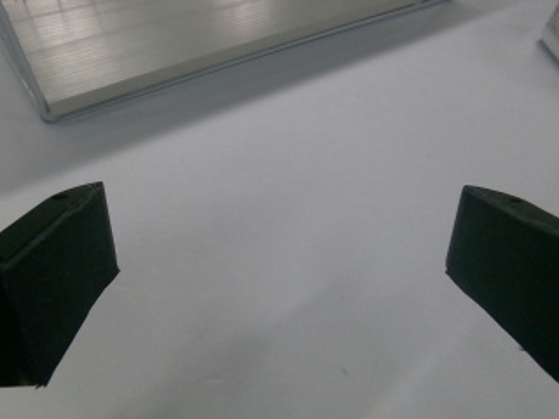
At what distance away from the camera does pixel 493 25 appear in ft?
1.187

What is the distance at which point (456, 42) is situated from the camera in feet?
1.087

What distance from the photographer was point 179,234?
175 millimetres

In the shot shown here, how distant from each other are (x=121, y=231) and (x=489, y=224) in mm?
149

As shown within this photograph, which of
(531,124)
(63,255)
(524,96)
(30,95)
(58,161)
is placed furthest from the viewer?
(524,96)

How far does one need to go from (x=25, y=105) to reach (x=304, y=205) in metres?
0.188

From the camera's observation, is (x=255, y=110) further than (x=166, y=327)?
Yes

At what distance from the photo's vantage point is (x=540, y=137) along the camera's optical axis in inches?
9.91

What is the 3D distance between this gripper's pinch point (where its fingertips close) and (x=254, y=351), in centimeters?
6.2

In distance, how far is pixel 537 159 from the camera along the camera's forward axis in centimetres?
23.6

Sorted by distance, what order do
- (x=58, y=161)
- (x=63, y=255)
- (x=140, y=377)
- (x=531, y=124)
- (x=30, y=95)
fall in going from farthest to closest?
(x=531, y=124)
(x=30, y=95)
(x=58, y=161)
(x=140, y=377)
(x=63, y=255)

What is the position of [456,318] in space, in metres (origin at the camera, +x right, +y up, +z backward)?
(0.073, -0.045, -0.161)

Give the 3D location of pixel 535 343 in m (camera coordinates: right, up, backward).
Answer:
(0.050, -0.026, -0.077)

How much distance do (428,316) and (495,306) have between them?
0.078 metres

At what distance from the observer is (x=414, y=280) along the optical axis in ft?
0.561

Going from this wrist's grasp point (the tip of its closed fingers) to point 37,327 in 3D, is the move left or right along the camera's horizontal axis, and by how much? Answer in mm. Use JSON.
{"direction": "left", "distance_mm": 46}

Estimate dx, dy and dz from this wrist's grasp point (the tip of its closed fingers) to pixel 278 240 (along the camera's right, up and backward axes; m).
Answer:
(-0.003, -0.012, -0.067)

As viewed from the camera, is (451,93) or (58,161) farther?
(451,93)

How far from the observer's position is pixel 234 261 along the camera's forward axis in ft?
0.554

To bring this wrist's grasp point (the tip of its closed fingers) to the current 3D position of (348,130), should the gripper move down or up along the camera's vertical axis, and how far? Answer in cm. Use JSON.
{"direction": "up", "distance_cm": 5.2}

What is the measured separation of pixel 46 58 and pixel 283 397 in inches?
9.95

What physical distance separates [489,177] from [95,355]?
8.58 inches

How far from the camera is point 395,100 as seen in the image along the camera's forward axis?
265 millimetres

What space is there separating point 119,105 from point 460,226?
0.214 m

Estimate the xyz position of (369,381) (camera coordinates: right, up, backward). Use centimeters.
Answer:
(3.3, -6.3, -14.0)

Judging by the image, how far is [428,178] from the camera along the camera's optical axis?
216 millimetres
